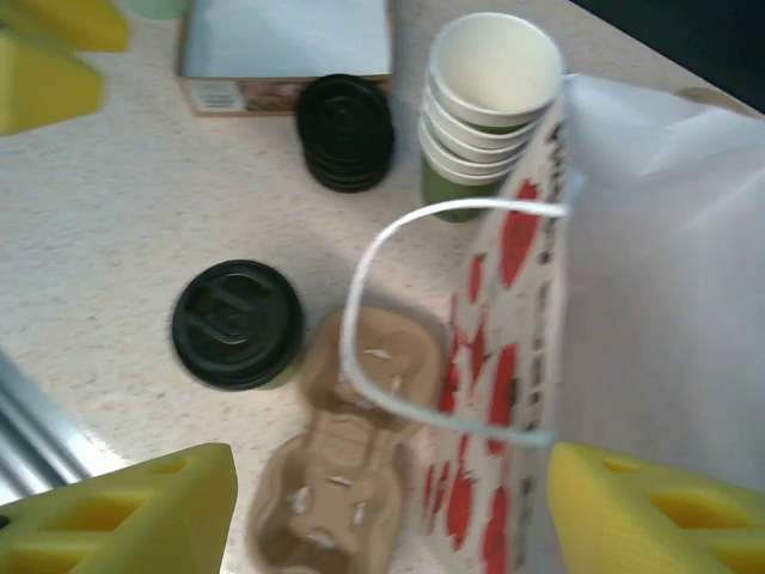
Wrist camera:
A person stands in front of the camera, facing it. Which of their hands, left or right, is farther from the lid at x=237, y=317?
Options: right | left
left
If a horizontal line swept up the image from its bottom edge, which would it touch first, the brown pulp cup carrier or the lid?
Options: the lid | the brown pulp cup carrier
the brown pulp cup carrier
